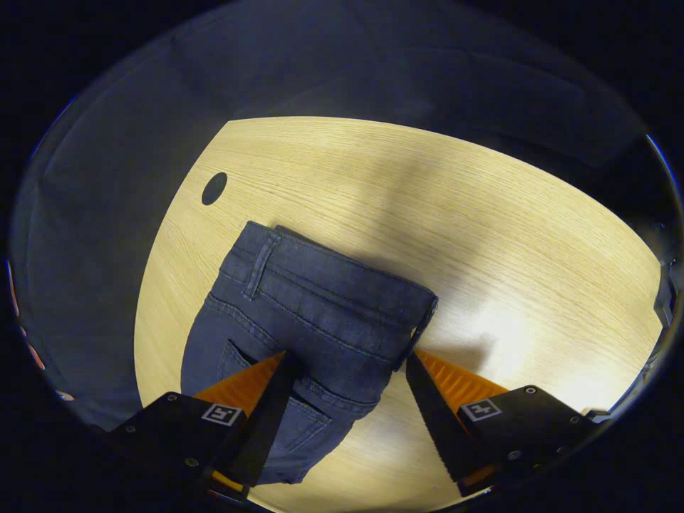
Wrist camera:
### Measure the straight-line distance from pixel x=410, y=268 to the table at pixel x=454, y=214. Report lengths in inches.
2.3 inches or so.

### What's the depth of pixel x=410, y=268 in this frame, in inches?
Estimated at 6.2 inches.

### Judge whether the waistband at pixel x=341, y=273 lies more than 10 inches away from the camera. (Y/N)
N.

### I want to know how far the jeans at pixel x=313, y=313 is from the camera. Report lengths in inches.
It's about 6.2 inches away.

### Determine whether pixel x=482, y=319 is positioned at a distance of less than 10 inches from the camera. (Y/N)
Y.

